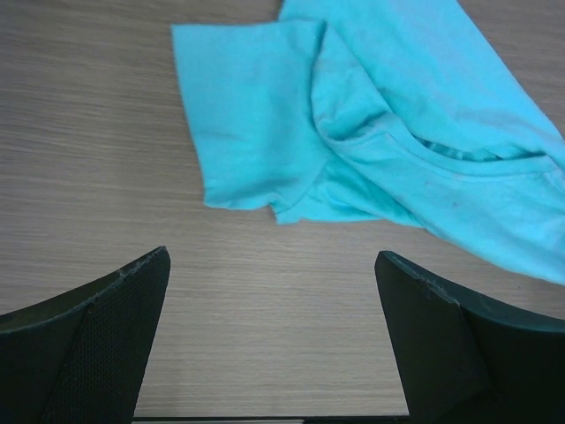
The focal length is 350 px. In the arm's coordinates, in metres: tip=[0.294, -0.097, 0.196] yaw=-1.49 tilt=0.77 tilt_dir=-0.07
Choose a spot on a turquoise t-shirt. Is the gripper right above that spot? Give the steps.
Turquoise t-shirt: at (371, 115)
Where the gripper would land: (249, 210)
Gap right in the picture: about 0.111 m
Gap up in the picture: about 0.088 m
Picture right, in the arm's axes = (cos(yaw), sin(yaw)) = (cos(-1.49), sin(-1.49)) = (0.081, -0.997)
Picture up, in the arm's axes = (-sin(yaw), cos(yaw)) = (0.997, 0.081)
Move = gap right * picture right + gap up * picture up = 0.111 * (0.081, -0.997) + 0.088 * (0.997, 0.081) = (0.097, -0.104) m
Target = tip + move = (0.294, -0.097) + (0.097, -0.104) = (0.391, -0.201) m
Distance to move = sqrt(0.097^2 + (-0.104)^2) = 0.142 m
Lined up (within 0.02 m)? 0.142 >= 0.02, so no
